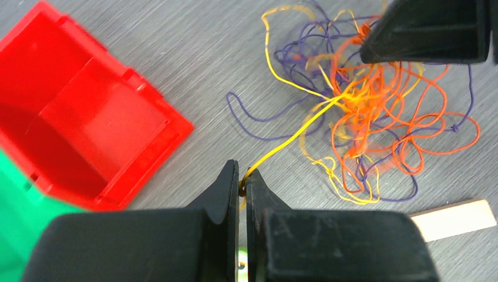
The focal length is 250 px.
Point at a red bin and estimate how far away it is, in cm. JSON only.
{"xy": [92, 128], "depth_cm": 29.2}
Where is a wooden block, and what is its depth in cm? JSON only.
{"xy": [465, 217], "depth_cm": 23.3}
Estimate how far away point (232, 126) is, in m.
0.281
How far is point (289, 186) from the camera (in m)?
0.265
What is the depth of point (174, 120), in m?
0.242
